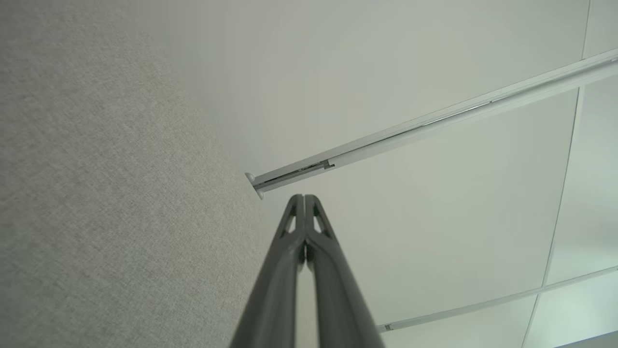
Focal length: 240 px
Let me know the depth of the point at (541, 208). 88.3 cm or so.
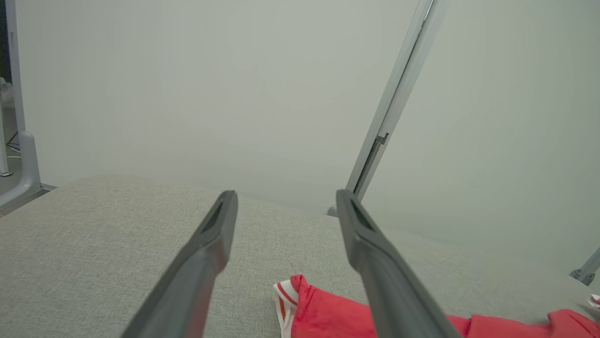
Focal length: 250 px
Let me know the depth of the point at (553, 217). 82.7 cm or so.
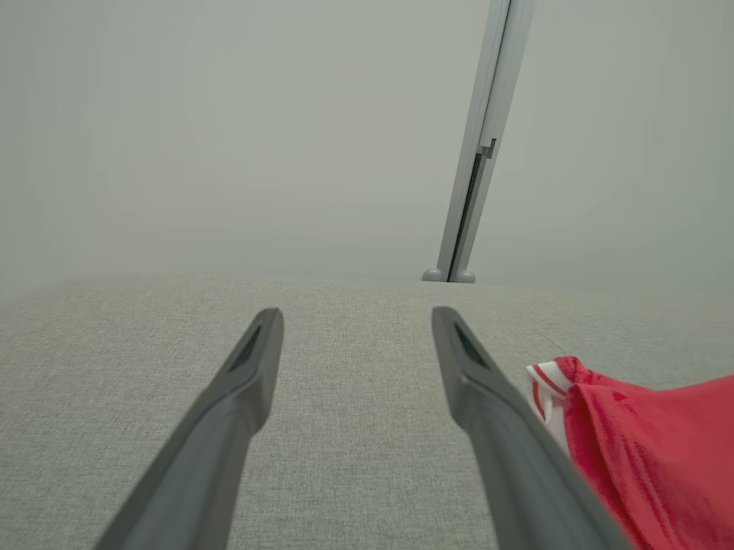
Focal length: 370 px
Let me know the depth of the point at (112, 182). 64.9 cm or so.
